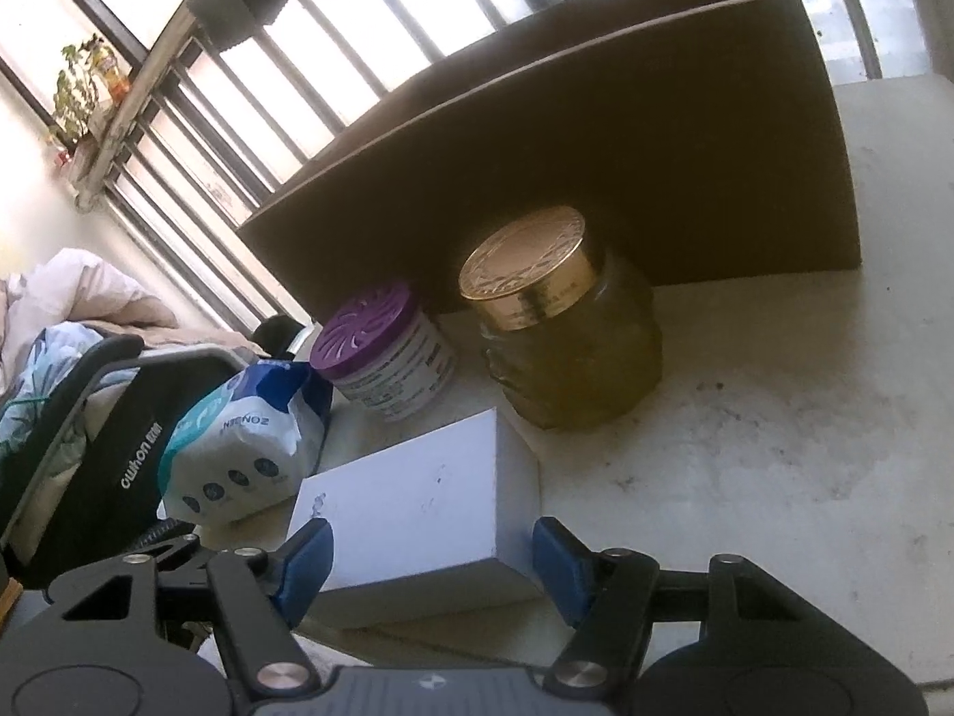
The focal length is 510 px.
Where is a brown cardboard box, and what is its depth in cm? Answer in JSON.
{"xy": [666, 102], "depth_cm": 14.6}
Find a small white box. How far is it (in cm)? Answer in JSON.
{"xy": [430, 518], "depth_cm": 14.2}
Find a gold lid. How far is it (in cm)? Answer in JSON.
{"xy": [533, 268], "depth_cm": 16.3}
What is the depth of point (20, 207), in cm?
107.1
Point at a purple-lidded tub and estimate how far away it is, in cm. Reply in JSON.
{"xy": [381, 351], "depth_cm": 24.3}
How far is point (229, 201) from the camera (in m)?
1.067
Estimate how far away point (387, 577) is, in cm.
13.7
